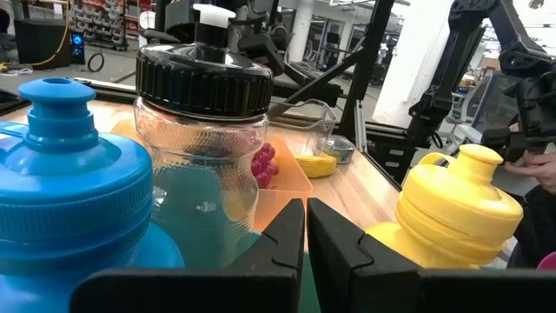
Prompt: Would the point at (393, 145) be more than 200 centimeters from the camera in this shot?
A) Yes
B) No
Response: B

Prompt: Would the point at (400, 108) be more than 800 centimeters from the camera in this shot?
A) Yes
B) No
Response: B

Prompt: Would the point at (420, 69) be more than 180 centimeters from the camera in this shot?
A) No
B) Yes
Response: B

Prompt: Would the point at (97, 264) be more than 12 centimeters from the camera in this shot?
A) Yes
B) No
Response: B

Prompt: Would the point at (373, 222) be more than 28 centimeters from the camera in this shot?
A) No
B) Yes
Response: B

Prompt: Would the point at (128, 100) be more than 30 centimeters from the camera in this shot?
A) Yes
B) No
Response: A

